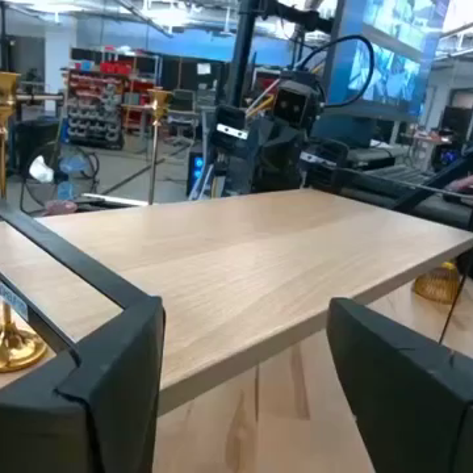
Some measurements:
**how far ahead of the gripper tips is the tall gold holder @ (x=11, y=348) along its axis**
8 inches from the fingertips.

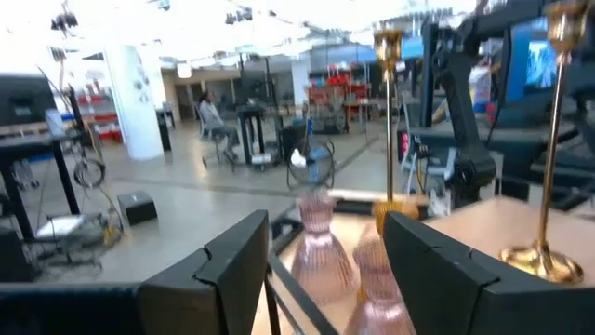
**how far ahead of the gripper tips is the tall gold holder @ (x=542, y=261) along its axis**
6 inches from the fingertips.

